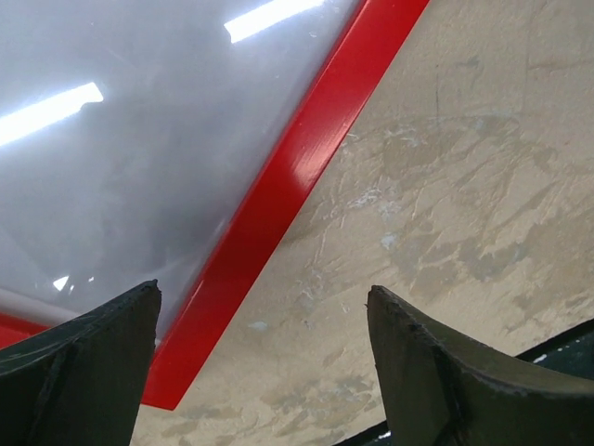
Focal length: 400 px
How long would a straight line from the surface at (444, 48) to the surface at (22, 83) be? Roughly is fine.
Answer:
16 cm.
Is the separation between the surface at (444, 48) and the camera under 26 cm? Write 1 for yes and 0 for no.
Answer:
1
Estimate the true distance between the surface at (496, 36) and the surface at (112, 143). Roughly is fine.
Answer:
16 cm.
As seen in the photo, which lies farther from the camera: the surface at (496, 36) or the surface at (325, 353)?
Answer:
The surface at (325, 353).
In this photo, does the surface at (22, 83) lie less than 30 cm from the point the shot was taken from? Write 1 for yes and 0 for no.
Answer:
1
